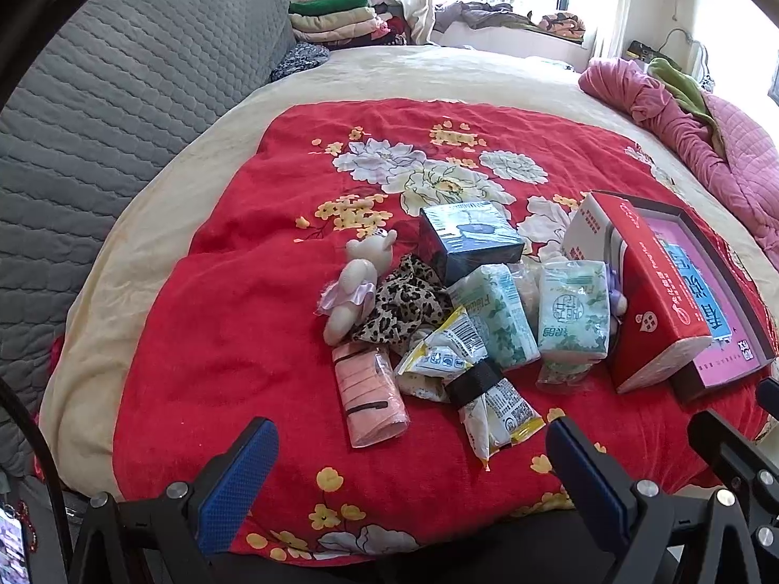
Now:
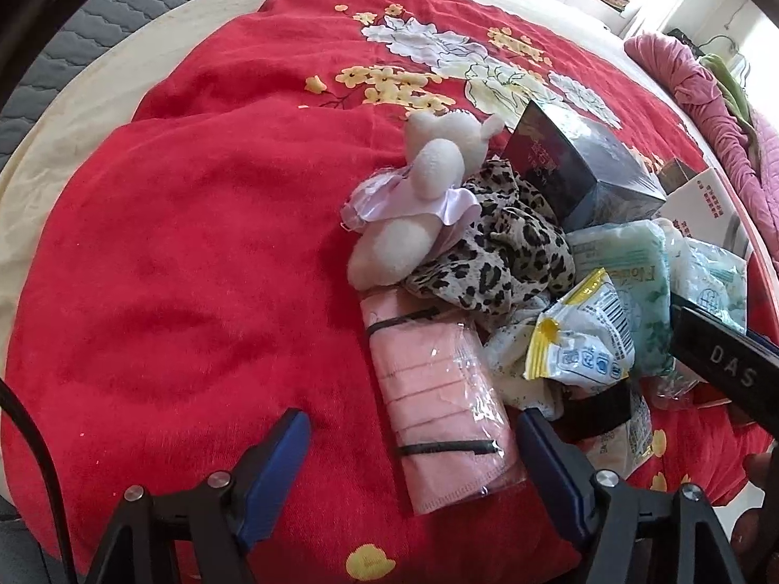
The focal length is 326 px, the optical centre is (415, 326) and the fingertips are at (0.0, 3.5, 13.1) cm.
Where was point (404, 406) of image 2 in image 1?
[345, 393]
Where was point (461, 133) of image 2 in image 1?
[369, 251]
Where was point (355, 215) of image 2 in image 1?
[320, 307]
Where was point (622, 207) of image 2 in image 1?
[482, 261]
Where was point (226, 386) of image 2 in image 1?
[265, 395]
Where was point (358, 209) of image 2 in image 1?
[320, 304]
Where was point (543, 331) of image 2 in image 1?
[421, 349]
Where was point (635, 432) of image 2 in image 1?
[495, 403]
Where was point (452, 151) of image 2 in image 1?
[359, 265]
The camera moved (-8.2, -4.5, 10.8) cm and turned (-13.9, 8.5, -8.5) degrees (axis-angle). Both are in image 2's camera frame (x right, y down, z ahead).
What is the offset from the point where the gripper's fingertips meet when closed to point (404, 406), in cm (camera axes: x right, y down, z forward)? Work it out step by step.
Same point in image 1: (345, 393)
Lens distortion: small
Without the rotation = (345, 393) rotated by (13.9, -8.5, 8.5) degrees = (290, 299)
Shift in x = 290 - 404 = -114 px
Pixels from centre = 290 - 415 = -125 px
Depth = (focal length * move right - pixels from centre * move ahead) / shift = (326 * (-8.2) - (-125) * 10.8) / (-114) = (-2673.2 - (-1350)) / (-114) = -1323.2 / (-114) = 11.6 cm
Right of the camera = (x - centre x) * depth / focal length = (404 - 415) * 11.6 / 326 = -0.4 cm
Down from the camera = (y - centre y) * depth / focal length = (406 - 326) * 11.6 / 326 = 2.8 cm
From the fingertips = (right, down, depth) - fingertips = (-0.4, 2.8, 11.6) - (0.0, 3.5, 13.1) = (-0.4, -0.7, -1.5) cm
Would the fingertips close on that exact spot? yes
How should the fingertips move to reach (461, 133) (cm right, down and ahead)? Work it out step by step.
Same point in image 1: (369, 251)
Lens distortion: significant, but it mostly cancels in the depth
Without the rotation = (369, 251) rotated by (13.9, -8.5, 8.5) degrees = (331, 146)
Shift in x = 331 - 461 = -130 px
Pixels from centre = 331 - 415 = -84 px
Depth = (focal length * move right - pixels from centre * move ahead) / shift = (326 * (-8.2) - (-84) * 10.8) / (-130) = (-2673.2 - (-907.2)) / (-130) = -1766 / (-130) = 13.6 cm
Right of the camera ≈ 2.2 cm
Down from the camera ≈ -9.3 cm
From the fingertips = (right, down, depth) - fingertips = (2.2, -9.3, 13.6) - (0.0, 3.5, 13.1) = (2.2, -12.8, 0.5) cm
Would the fingertips close on that exact spot? no
